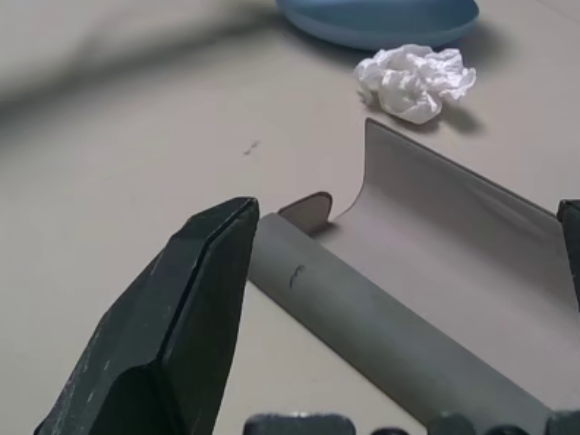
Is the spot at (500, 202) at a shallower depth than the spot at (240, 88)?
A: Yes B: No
A
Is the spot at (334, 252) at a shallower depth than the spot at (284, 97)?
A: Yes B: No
A
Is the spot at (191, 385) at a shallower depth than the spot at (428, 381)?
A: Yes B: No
A
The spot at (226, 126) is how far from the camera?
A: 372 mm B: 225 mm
A
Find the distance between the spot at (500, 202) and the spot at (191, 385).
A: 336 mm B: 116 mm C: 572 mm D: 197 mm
D
